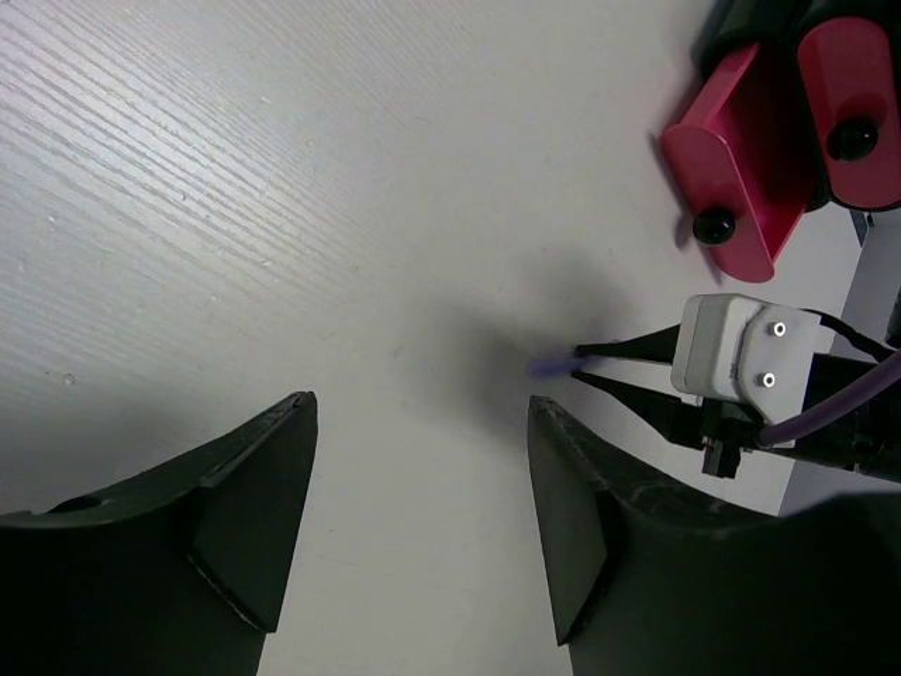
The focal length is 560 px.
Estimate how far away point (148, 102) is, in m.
0.200
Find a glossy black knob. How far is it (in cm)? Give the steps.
Pixel: (852, 140)
Edge pixels: (852, 119), (852, 161)
Size in the image = 161 − 119 = 42 px
True size ≈ 2.9 cm
Depth = focal length × true size / size in the image = 560 × 2.9 / 42 = 38.7 cm
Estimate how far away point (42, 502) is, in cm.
19.7
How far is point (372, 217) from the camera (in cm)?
26.5
